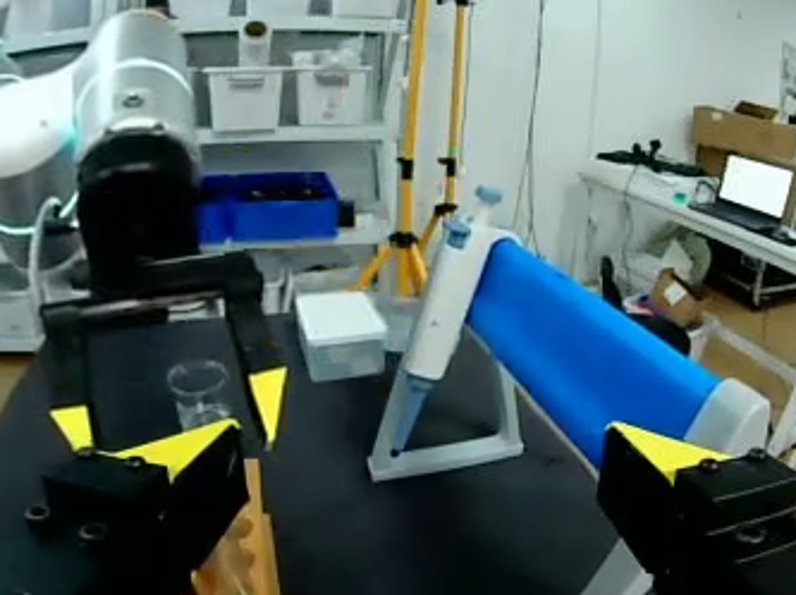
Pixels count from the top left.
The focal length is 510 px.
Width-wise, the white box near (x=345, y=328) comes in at 10.7 cm.
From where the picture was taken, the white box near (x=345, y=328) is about 64.0 cm away.
